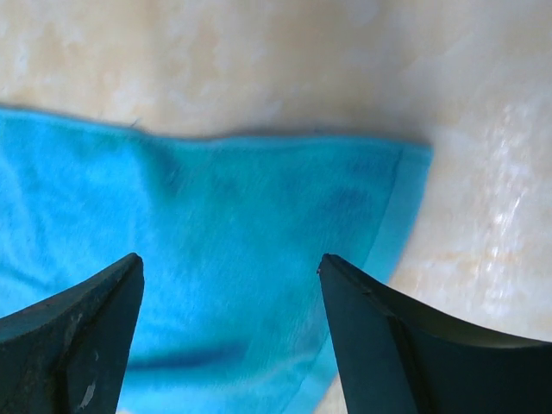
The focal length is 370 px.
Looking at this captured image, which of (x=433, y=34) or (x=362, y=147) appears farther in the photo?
(x=362, y=147)

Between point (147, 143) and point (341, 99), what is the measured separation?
0.109 metres

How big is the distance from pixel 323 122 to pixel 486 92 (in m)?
0.064

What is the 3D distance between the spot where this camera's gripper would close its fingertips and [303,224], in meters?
0.054

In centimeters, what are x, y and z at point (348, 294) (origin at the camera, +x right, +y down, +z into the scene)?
(2.2, 2.7, 11.5)

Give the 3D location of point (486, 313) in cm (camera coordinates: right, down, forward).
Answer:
(9.5, 4.8, 17.5)

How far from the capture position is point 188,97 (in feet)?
0.623

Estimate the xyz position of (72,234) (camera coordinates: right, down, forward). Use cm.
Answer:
(-13.9, 1.9, 24.4)

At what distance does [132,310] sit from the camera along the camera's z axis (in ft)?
0.417

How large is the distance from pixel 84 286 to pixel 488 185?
15.6 cm

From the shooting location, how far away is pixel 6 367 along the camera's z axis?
0.057 m

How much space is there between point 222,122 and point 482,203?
0.124m

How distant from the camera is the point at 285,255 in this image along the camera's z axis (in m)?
0.199

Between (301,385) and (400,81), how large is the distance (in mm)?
172

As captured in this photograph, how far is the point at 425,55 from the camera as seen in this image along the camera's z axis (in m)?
0.153

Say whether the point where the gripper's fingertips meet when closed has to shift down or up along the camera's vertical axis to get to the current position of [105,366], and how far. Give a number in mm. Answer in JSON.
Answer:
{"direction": "down", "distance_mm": 24}

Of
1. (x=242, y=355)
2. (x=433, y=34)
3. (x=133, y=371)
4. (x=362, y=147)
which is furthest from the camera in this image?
(x=133, y=371)

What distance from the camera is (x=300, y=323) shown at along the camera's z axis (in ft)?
0.681

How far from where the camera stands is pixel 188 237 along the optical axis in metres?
0.215

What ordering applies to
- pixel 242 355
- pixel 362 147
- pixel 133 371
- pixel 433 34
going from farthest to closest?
1. pixel 133 371
2. pixel 242 355
3. pixel 362 147
4. pixel 433 34

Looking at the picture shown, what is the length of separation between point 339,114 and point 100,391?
0.458 ft

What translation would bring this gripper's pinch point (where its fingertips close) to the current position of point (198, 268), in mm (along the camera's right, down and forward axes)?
(-29, 15, 70)

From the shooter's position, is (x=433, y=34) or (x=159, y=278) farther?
(x=159, y=278)

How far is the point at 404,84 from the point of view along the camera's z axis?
0.159 metres

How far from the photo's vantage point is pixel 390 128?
165 millimetres

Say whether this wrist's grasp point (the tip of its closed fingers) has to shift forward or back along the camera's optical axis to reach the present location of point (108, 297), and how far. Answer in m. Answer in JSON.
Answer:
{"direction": "back", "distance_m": 0.045}
